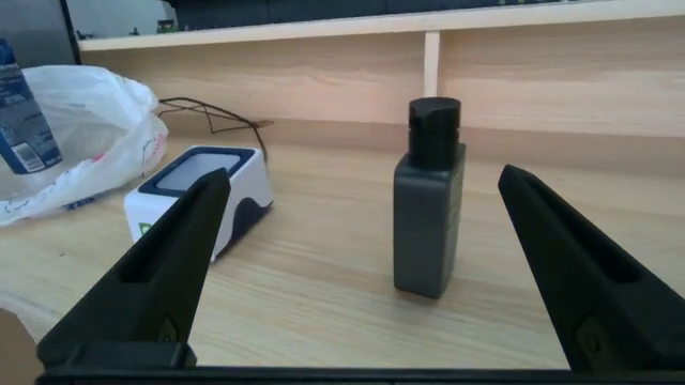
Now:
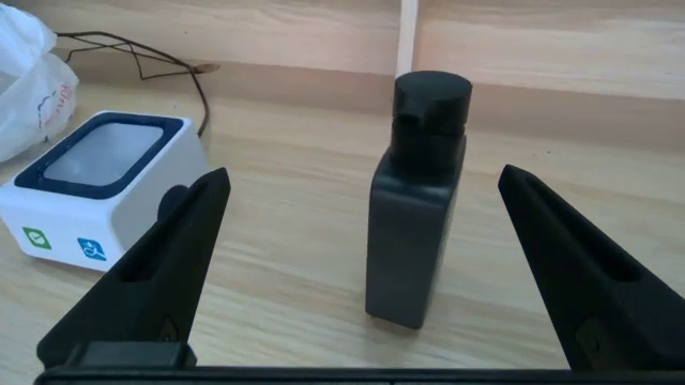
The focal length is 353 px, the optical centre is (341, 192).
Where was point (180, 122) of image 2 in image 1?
[252, 151]
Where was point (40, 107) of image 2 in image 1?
[144, 148]
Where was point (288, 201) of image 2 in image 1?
[332, 215]
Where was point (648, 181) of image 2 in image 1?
[648, 199]
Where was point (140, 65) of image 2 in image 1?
[211, 122]
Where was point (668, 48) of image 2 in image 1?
[662, 93]
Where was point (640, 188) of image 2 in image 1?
[640, 205]
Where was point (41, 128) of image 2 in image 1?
[142, 165]
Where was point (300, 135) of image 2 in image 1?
[342, 169]
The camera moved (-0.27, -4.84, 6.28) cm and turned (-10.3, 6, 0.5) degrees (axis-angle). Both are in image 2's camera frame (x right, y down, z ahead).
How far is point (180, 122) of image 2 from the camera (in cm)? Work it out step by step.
Match in image 1: (252, 151)
Lens distortion: small
Without the rotation = (252, 151) rotated by (10.3, -6, -0.5) degrees = (206, 83)
Shift in y = 83 - 122 = -39 px
Pixels from centre = 83 - 192 = -109 px
Depth = (focal length × move down - pixels from centre × move ahead) / shift = (353 × (-4.84) - (-109) × 6.28) / (-39) = (-1708.52 - (-684.52)) / (-39) = -1024 / (-39) = 26.3 cm
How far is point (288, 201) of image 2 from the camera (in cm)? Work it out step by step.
Match in image 1: (332, 215)
Lens distortion: small
Without the rotation = (332, 215) rotated by (10.3, -6, -0.5) degrees = (294, 151)
Shift in y = 151 - 201 = -50 px
Pixels from centre = 151 - 192 = -41 px
Depth = (focal length × move down - pixels from centre × move ahead) / shift = (353 × (-4.84) - (-41) × 6.28) / (-50) = (-1708.52 - (-257.48)) / (-50) = -1451.04 / (-50) = 29.0 cm
